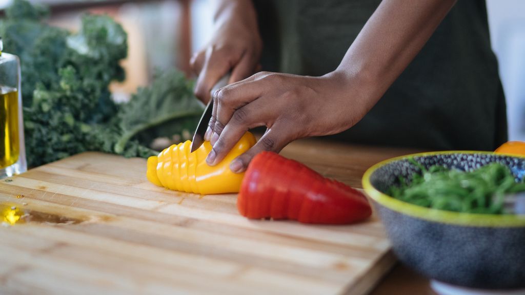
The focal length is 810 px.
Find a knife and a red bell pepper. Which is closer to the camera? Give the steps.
Knife: pixel (206, 116), depth ≈ 71.5 cm
Red bell pepper: pixel (297, 193), depth ≈ 61.7 cm
Depths: 61.7 < 71.5
Closer to the camera: red bell pepper
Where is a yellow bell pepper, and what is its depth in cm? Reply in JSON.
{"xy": [197, 169], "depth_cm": 68.8}
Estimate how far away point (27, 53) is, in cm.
87.6
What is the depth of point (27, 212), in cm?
65.5
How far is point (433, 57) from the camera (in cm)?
87.3
